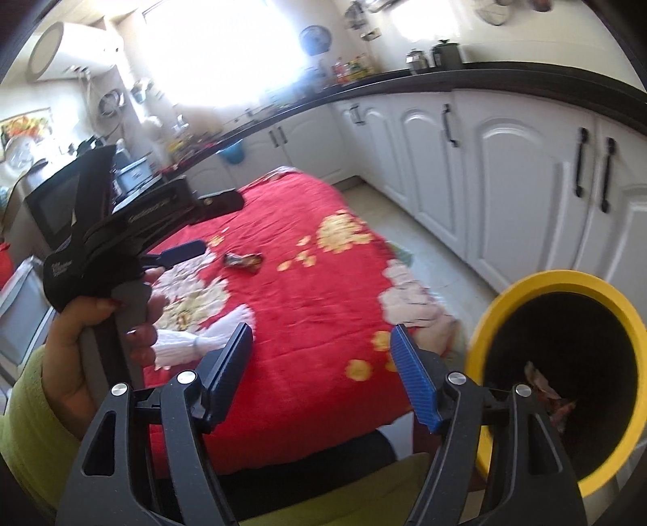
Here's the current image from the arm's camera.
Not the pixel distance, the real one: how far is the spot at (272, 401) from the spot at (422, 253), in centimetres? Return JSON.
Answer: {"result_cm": 101.0}
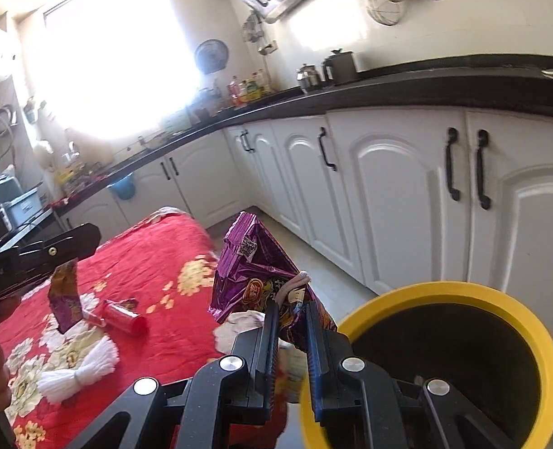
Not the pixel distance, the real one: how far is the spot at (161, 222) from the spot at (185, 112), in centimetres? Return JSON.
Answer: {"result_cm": 169.9}
